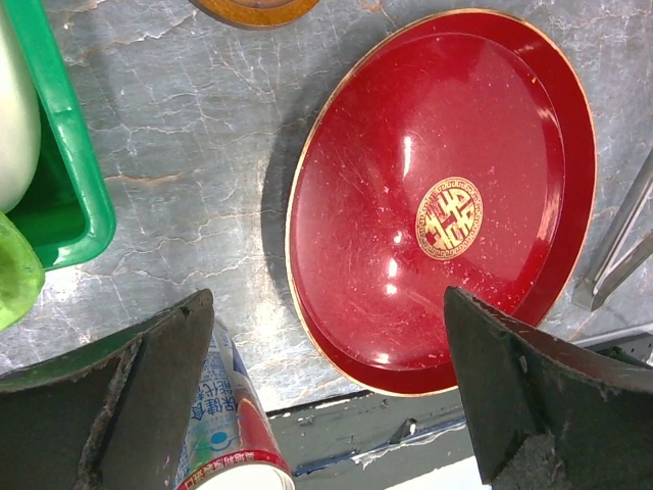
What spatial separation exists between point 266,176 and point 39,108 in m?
0.124

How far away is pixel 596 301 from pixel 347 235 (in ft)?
1.021

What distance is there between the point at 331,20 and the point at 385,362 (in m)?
0.265

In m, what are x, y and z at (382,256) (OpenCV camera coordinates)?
(0.039, 0.008, 0.314)

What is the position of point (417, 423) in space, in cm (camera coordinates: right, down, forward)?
(8.3, 17.3, 38.8)

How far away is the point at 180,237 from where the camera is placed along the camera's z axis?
249 millimetres

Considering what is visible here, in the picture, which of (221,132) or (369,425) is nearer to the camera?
(221,132)

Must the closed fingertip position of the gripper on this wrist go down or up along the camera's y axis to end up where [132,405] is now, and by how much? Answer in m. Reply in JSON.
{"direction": "down", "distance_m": 0.017}

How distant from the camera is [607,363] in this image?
0.078 m

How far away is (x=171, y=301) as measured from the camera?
25.8 centimetres

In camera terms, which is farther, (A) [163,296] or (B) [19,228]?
(A) [163,296]

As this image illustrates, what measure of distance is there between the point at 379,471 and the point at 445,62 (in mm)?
361

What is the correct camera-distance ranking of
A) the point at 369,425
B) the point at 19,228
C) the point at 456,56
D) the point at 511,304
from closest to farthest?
the point at 19,228, the point at 456,56, the point at 369,425, the point at 511,304

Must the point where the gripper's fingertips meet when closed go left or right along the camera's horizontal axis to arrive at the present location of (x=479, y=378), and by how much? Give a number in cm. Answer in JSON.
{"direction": "right", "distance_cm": 4.4}

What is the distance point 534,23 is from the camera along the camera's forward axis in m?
0.321

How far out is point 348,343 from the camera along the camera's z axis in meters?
0.323

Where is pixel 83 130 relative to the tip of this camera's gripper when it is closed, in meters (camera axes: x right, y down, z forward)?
(-0.100, -0.067, 0.012)

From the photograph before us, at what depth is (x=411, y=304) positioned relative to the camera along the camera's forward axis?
34.0 cm

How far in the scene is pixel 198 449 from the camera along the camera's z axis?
6.28 inches

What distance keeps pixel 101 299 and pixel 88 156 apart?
0.109 meters

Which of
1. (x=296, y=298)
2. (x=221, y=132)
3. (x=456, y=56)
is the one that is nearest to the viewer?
(x=221, y=132)

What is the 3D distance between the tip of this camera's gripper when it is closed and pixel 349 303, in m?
0.166

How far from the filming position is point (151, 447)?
100mm

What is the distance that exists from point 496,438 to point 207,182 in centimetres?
20.8

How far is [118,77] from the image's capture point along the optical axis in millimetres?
213

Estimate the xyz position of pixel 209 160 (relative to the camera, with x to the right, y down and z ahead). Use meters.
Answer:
(-0.075, -0.052, 0.245)

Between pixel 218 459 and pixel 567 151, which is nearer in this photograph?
pixel 218 459
